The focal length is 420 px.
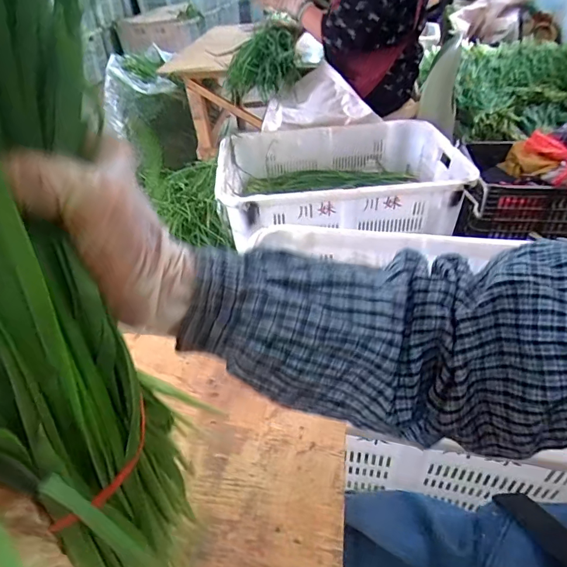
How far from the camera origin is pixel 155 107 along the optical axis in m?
1.804

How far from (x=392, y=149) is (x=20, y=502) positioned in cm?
150.7

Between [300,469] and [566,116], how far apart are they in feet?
6.463

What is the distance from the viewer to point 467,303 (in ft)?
0.793

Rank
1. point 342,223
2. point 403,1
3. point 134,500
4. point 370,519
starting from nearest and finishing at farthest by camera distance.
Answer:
1. point 134,500
2. point 370,519
3. point 342,223
4. point 403,1

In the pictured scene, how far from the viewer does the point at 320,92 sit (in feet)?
4.613

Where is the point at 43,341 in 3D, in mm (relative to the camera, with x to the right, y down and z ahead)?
(-94, 22, 164)

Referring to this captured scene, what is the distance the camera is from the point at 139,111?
178.8 cm

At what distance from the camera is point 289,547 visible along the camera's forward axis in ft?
1.010

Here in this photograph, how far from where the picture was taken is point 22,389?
0.524 ft

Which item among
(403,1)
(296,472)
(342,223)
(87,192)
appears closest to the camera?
(87,192)

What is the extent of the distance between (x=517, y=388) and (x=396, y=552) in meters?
0.232

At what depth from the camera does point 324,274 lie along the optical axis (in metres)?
0.231

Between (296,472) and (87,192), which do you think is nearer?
(87,192)

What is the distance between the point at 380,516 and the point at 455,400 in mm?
231

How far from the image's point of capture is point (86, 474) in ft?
0.606

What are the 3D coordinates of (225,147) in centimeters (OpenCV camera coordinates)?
(-18.6, -44.1, 135.8)

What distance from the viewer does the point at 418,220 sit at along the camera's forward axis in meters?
1.139

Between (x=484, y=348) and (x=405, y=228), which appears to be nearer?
(x=484, y=348)

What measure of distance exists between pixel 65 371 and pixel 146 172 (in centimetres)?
185.4

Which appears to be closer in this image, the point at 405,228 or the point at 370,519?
the point at 370,519

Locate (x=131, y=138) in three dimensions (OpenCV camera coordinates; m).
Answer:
(-0.676, -0.644, 1.871)

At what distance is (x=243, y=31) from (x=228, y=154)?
3.894ft
